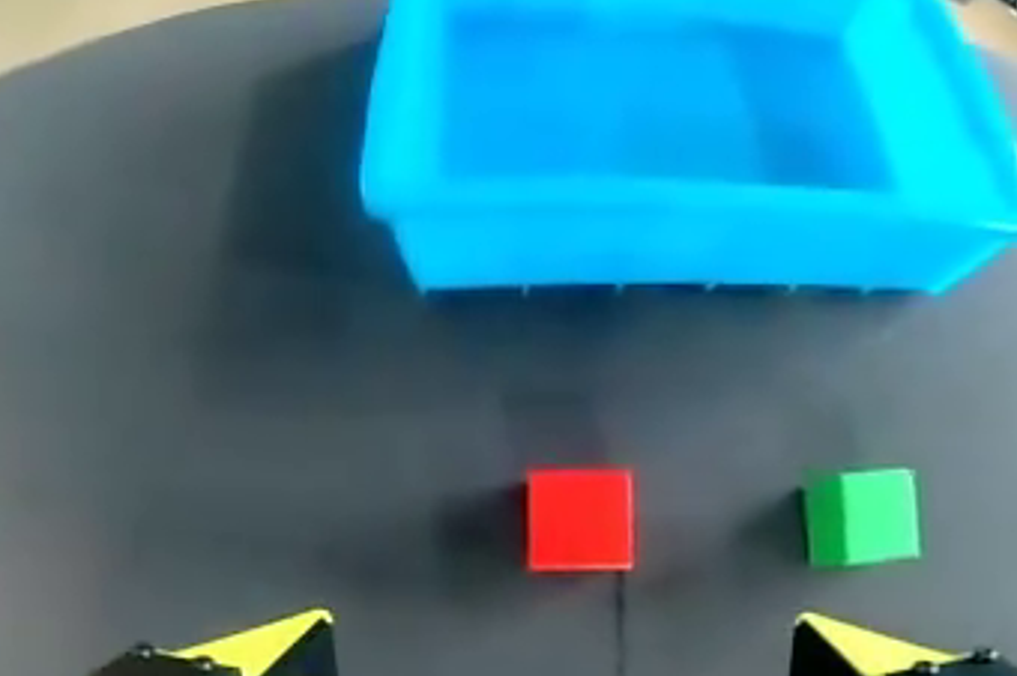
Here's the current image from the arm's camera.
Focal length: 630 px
**Which is bigger in real life, the box at pixel (683, 228) or the red cube at pixel (581, 518)? Format: JSON**
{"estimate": "box"}

**To reach the red cube at pixel (581, 518), does the green cube at pixel (862, 518) need to go left or right, judging by the image? Format: JSON**
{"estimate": "left"}

**To get the box at pixel (683, 228) over to the green cube at pixel (862, 518), would it have to go right or left in the image? Format: JSON**
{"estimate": "right"}

**Picture-wise, is the green cube at pixel (862, 518) up or down from the box at pixel (683, 228)? Format: JSON**
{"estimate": "down"}

**In the picture, does the path from the box at pixel (683, 228) to the red cube at pixel (581, 518) go down or up? Format: JSON**
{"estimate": "down"}

